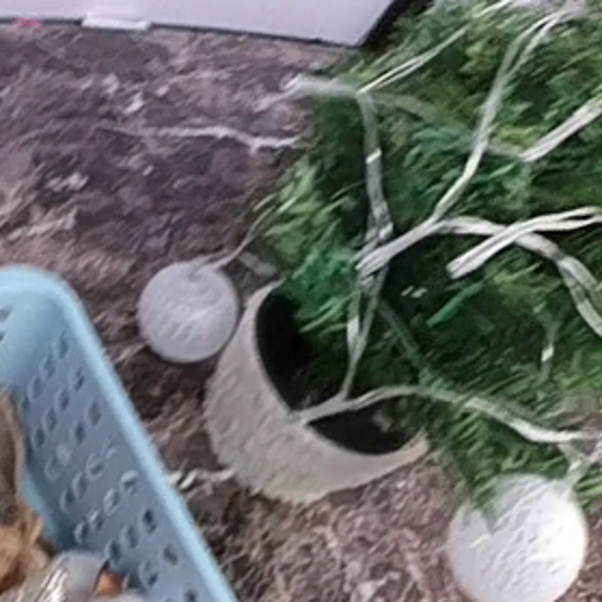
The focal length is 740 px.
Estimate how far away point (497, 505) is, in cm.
23.5
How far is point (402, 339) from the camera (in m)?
0.245
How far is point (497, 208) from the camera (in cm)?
19.9
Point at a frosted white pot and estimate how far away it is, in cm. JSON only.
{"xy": [277, 456], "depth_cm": 34.0}
